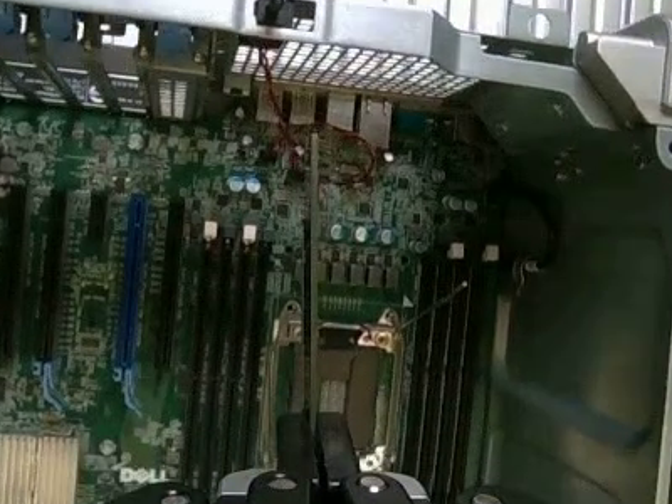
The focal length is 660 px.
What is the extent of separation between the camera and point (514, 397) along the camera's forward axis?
375 millimetres

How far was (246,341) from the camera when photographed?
0.359 m

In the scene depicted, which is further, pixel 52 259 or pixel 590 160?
pixel 52 259

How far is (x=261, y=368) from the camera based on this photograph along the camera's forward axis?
36.1 centimetres

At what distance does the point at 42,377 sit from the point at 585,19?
1.256 feet

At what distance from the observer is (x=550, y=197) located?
1.149 feet

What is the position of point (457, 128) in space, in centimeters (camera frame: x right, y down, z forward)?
(6.8, -7.0, 38.6)

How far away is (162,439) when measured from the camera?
350 mm

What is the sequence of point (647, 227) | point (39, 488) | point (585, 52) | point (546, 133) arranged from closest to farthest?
point (585, 52) < point (647, 227) < point (546, 133) < point (39, 488)

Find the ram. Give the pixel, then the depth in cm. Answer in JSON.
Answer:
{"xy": [251, 321], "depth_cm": 35.9}

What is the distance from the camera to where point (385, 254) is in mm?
378

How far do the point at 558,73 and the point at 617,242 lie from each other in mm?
84

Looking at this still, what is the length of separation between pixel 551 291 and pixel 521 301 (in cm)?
3.0

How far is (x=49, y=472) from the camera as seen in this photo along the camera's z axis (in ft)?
1.096

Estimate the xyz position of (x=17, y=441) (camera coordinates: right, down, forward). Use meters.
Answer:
(-0.167, 0.100, 0.330)

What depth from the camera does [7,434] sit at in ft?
1.083

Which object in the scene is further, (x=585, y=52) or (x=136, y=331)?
(x=136, y=331)

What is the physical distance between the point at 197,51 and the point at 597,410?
22.6 cm
